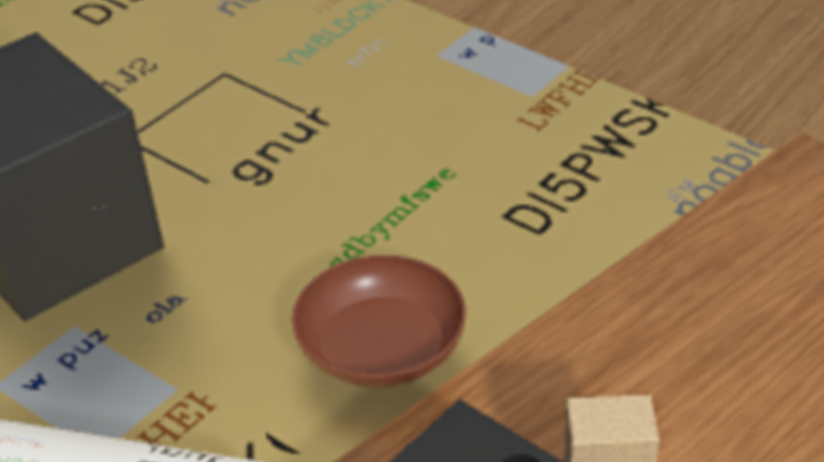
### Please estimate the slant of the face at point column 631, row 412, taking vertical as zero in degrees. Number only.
90

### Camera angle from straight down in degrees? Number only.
49

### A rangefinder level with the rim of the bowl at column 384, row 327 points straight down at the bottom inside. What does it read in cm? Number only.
1.8

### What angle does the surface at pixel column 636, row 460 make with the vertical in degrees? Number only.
0

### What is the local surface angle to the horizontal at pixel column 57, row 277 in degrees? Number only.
90

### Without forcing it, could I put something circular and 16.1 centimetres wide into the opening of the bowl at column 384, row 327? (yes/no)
no

